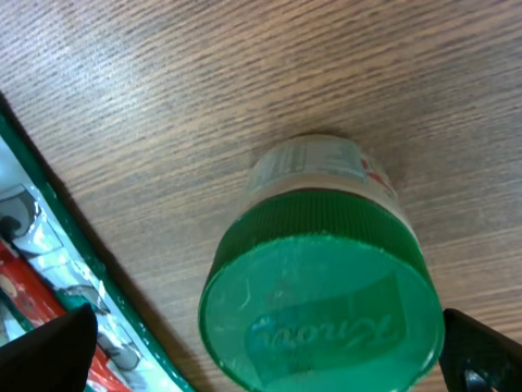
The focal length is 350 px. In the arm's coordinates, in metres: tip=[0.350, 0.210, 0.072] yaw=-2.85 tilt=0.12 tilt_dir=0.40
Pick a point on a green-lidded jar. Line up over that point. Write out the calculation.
Green-lidded jar: pixel (321, 319)
Going straight down, the gripper lands at: (265, 324)
Gap right in the picture: about 0.015 m
Gap up in the picture: about 0.009 m
Picture right, in the arm's axes = (cos(yaw), sin(yaw)) = (cos(-2.85), sin(-2.85)) = (-0.958, -0.287)
Picture up, in the arm's axes = (-sin(yaw), cos(yaw)) = (0.287, -0.958)
Move = gap right * picture right + gap up * picture up = 0.015 * (-0.958, -0.287) + 0.009 * (0.287, -0.958) = (-0.012, -0.013) m
Target = tip + move = (0.350, 0.210) + (-0.012, -0.013) = (0.338, 0.197) m
Length of the move = sqrt((-0.012)^2 + (-0.013)^2) = 0.018 m
Lined up already (within 0.02 m)? 0.018 < 0.02, so yes
